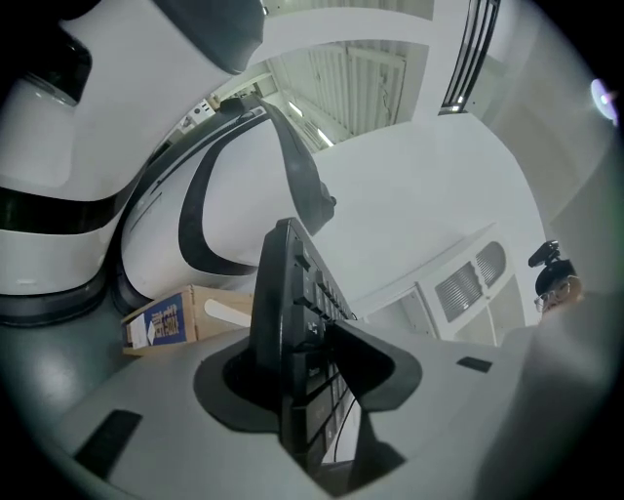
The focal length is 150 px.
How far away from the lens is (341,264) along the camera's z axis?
2.714ft

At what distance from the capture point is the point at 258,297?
0.078 m

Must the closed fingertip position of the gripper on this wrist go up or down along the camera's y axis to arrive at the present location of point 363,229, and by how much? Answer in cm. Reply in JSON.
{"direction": "up", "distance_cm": 17.5}

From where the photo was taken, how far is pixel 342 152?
104.1 cm

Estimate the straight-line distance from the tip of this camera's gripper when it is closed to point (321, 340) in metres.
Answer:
0.028

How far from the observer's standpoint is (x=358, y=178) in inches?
37.65

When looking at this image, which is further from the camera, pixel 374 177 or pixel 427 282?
pixel 374 177

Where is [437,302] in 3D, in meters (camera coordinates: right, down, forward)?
(0.550, 0.225, 0.496)

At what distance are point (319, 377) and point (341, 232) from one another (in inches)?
33.11

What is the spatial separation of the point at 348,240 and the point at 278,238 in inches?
31.41

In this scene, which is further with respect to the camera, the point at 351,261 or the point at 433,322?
the point at 351,261

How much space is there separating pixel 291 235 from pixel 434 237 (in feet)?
3.176

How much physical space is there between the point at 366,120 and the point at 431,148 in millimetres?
1539

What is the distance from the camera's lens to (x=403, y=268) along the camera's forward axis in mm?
722

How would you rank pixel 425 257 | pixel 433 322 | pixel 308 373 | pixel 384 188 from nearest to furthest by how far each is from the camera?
pixel 308 373
pixel 433 322
pixel 425 257
pixel 384 188

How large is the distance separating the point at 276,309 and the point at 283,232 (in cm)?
5.1

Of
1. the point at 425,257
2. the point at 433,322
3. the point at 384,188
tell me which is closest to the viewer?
the point at 433,322

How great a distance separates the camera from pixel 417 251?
72.3 centimetres

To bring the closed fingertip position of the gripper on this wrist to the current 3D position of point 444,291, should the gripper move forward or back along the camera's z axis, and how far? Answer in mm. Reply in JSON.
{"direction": "forward", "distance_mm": 390}

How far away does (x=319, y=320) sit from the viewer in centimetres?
8.9

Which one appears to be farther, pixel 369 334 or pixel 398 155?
pixel 398 155

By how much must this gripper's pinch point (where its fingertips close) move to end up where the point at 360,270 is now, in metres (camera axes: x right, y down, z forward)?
(0.278, 0.065, 0.686)

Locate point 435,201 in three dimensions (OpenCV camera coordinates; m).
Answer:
(0.855, -0.328, 0.794)

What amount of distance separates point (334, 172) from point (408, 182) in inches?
21.17

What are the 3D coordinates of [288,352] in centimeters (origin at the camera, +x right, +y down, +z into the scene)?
(-1.0, 4.8, 6.1)

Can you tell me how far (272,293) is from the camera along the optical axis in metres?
0.076

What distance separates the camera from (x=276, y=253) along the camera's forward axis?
3.66 inches
